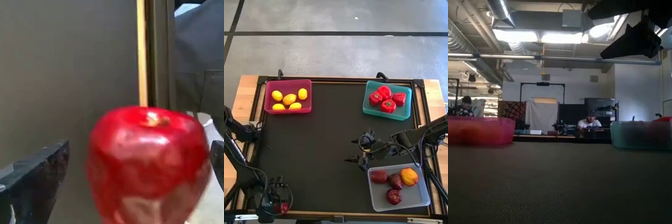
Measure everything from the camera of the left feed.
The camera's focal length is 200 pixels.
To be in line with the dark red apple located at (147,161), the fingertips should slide 0.2 inches to the right.
